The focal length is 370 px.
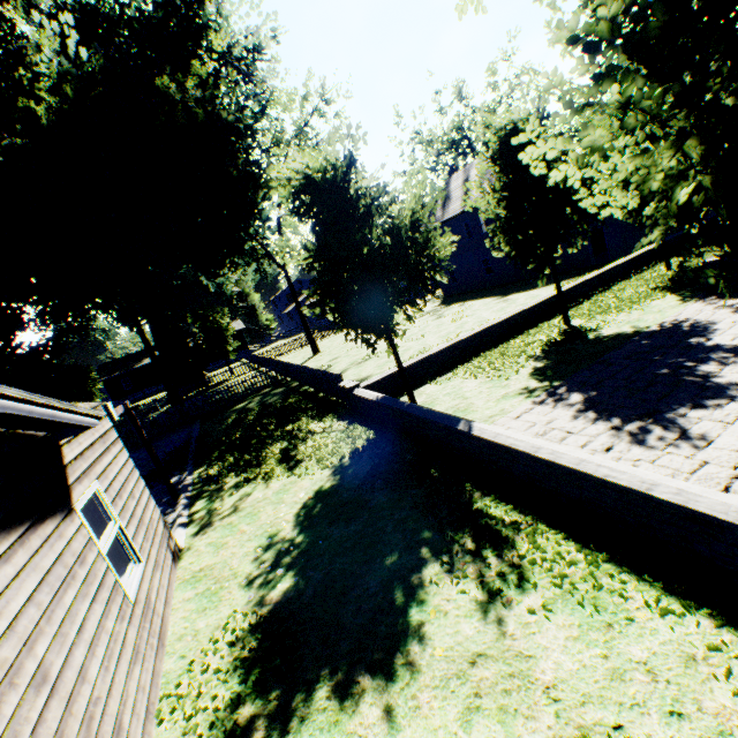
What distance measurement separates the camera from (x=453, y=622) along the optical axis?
424 cm

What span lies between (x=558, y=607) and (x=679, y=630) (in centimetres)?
101

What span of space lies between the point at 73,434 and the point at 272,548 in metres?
3.80

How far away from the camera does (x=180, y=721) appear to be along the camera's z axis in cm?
427

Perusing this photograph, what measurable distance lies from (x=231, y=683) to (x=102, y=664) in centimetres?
147

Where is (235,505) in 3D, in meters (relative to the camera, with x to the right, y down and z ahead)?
(-3.30, 3.38, 9.14)

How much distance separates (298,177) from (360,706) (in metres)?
9.72

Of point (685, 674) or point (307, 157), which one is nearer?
point (685, 674)

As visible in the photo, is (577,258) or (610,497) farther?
(577,258)

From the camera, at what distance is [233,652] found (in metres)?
4.94

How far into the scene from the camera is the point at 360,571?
5.52m

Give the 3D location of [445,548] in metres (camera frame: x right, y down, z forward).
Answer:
(1.09, 2.55, 5.24)

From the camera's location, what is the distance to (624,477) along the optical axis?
4281mm

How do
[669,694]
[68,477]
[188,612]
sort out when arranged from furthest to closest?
[188,612], [68,477], [669,694]

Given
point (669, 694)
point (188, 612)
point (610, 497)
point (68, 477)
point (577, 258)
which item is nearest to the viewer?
point (669, 694)

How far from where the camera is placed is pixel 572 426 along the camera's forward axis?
7176mm

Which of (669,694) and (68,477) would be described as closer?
(669,694)

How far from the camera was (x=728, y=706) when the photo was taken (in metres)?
2.81

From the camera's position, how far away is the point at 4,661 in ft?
9.33

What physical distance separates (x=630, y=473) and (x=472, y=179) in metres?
35.1

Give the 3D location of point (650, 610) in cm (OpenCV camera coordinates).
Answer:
(276, 236, 361)

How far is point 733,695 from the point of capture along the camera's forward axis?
2850 mm

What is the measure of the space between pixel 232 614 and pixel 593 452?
6.30 metres
